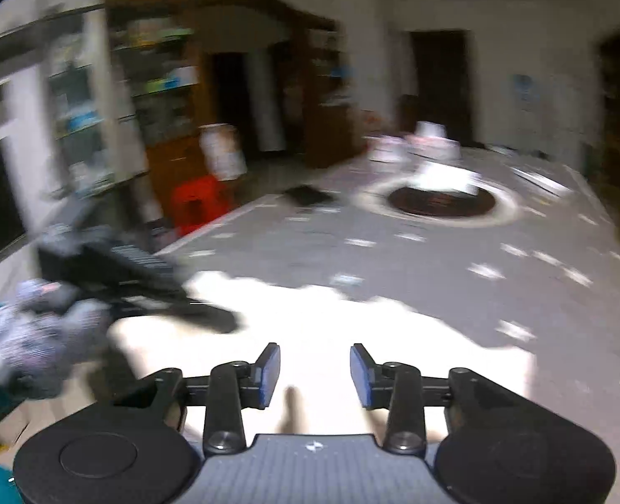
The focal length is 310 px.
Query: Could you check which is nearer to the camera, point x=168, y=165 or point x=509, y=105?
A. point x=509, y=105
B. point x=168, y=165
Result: B.
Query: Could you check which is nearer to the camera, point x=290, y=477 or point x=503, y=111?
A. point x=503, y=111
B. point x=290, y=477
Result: B.
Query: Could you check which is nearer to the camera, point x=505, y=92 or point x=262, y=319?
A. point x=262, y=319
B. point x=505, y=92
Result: A.
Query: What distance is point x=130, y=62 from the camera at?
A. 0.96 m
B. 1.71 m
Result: B.
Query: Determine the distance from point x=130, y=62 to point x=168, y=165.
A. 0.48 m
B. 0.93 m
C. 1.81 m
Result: B.
